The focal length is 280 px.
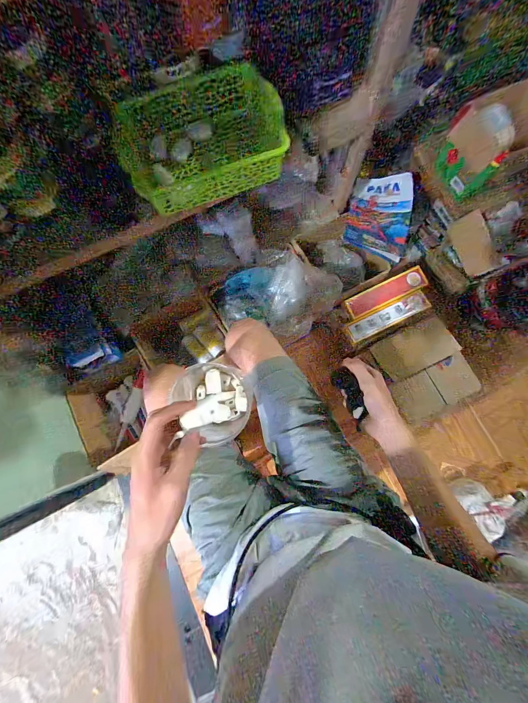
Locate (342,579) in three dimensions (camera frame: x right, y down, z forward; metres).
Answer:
(0.086, 0.247, 0.309)

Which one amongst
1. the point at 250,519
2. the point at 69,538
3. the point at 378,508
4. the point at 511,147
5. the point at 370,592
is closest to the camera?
the point at 370,592

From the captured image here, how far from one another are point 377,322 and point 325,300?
18.9cm

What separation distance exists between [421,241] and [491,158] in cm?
32.9

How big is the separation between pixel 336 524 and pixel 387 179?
1.010m

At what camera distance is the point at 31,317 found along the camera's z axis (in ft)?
2.173

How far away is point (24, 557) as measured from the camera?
103.4cm

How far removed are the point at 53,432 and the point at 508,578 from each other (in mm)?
943

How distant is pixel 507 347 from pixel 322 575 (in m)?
0.985

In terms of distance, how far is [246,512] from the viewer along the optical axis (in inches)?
18.88

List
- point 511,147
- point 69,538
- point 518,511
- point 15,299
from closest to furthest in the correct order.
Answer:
point 15,299, point 511,147, point 518,511, point 69,538

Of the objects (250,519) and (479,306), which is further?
(479,306)

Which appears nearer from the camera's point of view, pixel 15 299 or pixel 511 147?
pixel 15 299

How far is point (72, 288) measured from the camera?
719 mm

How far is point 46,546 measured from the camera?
3.447 feet

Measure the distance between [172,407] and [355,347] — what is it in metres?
0.741

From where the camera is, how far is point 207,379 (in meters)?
0.555

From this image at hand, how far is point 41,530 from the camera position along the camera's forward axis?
1.048 meters

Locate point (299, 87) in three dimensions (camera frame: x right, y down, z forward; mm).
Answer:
(78, -577, 582)

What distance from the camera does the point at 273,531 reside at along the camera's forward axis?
0.458m

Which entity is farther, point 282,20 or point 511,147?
point 511,147

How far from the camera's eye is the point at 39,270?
64.9cm

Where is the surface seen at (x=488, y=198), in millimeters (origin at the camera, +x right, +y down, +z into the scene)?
(675, -464, 808)
